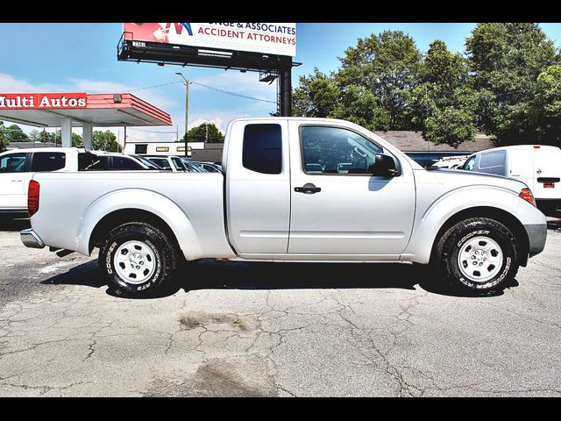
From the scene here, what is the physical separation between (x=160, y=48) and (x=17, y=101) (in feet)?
48.1

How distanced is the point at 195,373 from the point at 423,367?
165 cm

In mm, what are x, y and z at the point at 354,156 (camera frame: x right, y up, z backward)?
(833, 606, -4758)

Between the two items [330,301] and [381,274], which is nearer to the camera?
[330,301]

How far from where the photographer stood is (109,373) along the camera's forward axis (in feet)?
9.83

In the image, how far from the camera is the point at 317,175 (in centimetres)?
462

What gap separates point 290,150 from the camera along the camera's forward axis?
4.69m

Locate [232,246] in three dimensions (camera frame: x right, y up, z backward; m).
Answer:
(-0.54, -0.41, -4.75)

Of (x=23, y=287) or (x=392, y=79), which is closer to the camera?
(x=23, y=287)

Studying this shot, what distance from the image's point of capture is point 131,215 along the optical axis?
477 cm

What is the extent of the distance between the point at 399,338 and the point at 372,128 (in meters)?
43.0

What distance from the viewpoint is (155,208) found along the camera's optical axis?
15.1ft

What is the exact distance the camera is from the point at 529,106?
2920 cm

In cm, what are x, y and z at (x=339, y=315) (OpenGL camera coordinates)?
(58, -103, -415)

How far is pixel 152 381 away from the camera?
2865 mm

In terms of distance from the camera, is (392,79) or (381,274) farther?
(392,79)

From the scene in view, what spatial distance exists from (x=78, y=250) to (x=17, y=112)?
2229cm

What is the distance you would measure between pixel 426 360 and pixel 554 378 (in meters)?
0.83

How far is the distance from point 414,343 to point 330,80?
173 ft

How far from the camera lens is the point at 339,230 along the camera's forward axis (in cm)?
463

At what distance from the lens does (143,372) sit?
9.87 ft

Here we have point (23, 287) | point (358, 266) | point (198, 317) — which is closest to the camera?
point (198, 317)

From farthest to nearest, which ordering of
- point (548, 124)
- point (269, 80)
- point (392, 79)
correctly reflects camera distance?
point (392, 79) > point (269, 80) > point (548, 124)
